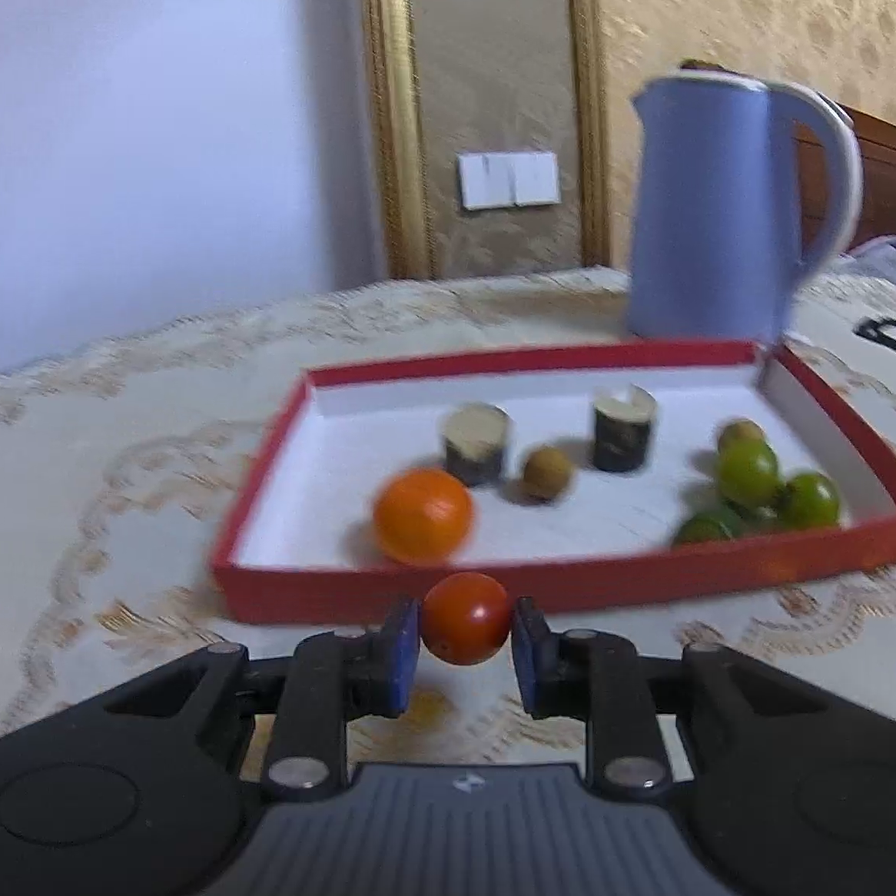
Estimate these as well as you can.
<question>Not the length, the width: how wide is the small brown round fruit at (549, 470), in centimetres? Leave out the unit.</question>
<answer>2.3</answer>
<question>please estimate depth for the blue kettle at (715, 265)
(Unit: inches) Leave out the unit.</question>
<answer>15.6</answer>
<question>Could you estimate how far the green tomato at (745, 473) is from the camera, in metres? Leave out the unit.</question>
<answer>0.247</answer>
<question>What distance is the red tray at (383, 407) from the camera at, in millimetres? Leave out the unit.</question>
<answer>368</answer>
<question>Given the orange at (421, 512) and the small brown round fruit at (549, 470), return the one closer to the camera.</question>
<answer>orange</answer>
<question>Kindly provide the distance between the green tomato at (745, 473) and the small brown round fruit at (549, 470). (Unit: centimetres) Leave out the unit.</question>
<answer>9.4</answer>
